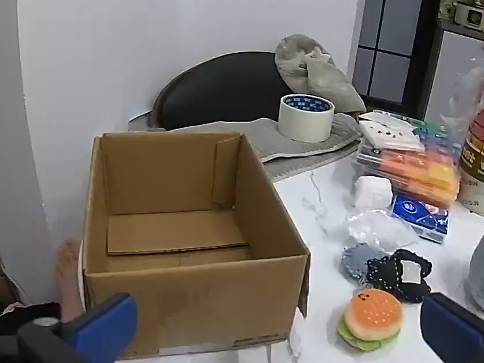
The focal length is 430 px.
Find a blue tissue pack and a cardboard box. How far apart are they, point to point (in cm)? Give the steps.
Blue tissue pack: pixel (429, 221), depth: about 48.7 cm
Cardboard box: pixel (188, 226), depth: about 44.6 cm
Difference across the image: about 27.3 cm
Depth difference = 48.7 - 44.6 = 4.1 cm
Total distance = sqrt(difference across the image^2 + depth difference^2) = sqrt(27.3^2 + 4.1^2) = 27.6 cm
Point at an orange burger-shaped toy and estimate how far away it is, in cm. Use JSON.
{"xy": [371, 323], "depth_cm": 33.3}
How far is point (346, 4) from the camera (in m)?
1.003
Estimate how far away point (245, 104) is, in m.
1.067
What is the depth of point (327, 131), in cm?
66.2
